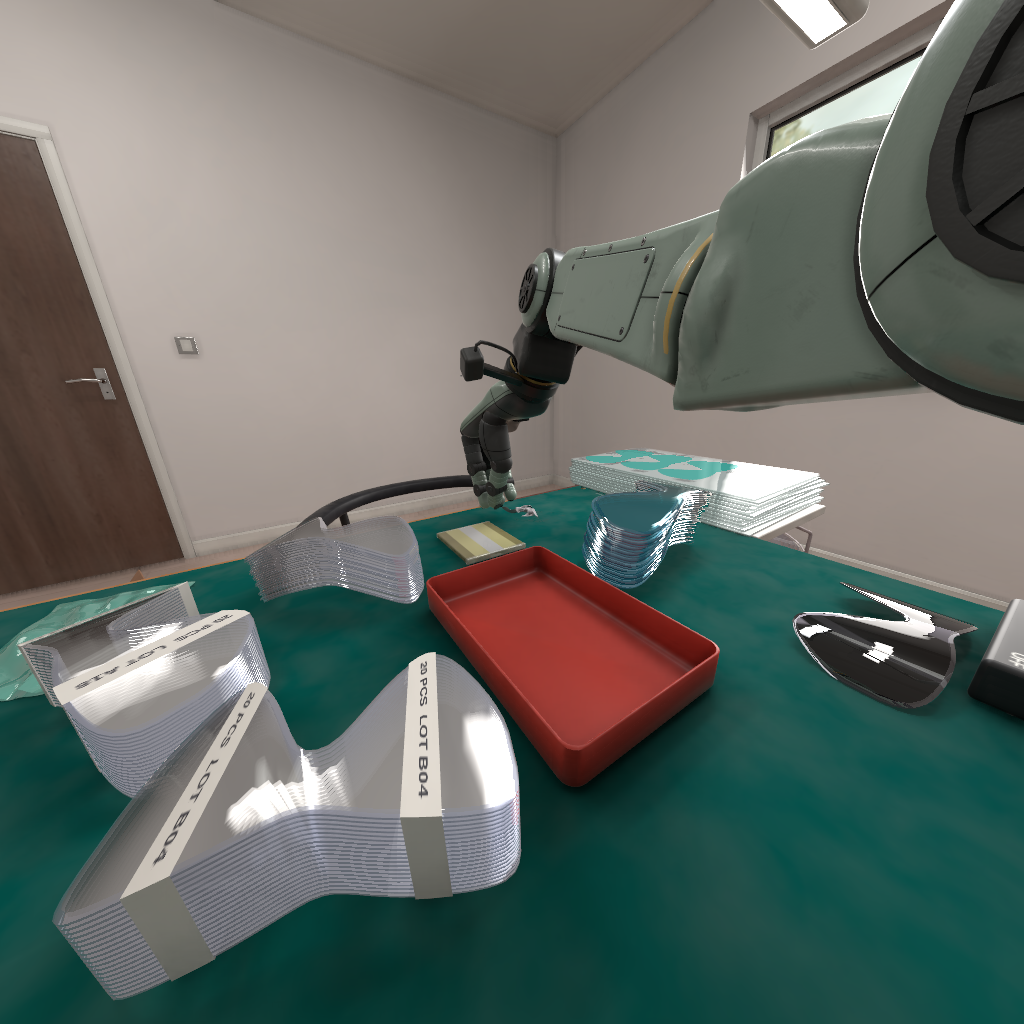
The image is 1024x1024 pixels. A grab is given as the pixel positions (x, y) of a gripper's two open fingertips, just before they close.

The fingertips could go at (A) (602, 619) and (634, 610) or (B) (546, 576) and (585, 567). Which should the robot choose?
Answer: A

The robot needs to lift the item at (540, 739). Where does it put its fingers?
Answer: [[436, 673], [495, 640]]

